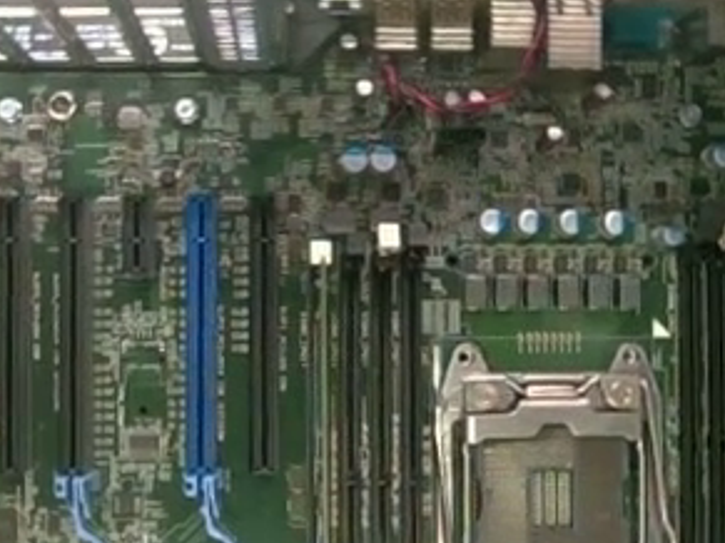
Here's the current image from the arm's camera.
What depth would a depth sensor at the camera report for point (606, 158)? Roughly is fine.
34 cm
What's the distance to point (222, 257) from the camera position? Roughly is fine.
33 cm
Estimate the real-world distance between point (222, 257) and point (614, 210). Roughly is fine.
13 cm
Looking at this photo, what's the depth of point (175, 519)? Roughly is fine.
32 cm
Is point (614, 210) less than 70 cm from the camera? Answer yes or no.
Yes
